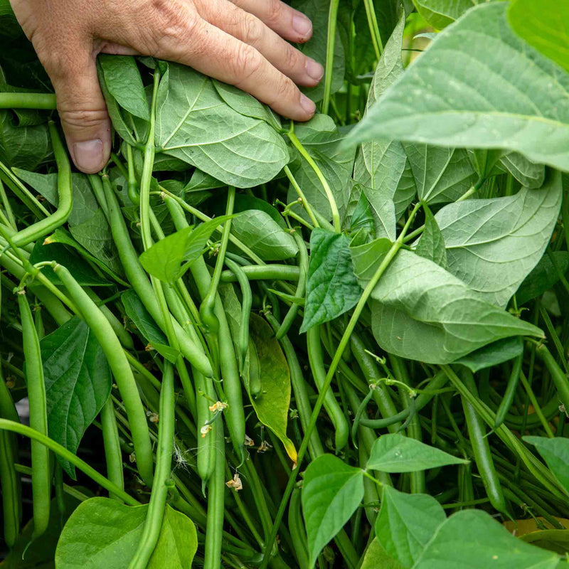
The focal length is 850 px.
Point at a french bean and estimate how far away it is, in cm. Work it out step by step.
Location: (36, 418)
Endpoints: (23, 290), (43, 533)
Apparent size = √((43 − 23)² + (533 − 290)²) = 244 px
Real size ≈ 12.5 cm
Depth = focal length × real size / apparent size = 850 × 12.5 / 244 = 43.5 cm
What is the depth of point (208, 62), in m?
0.49
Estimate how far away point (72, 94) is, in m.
0.48
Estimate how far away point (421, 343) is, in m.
0.42
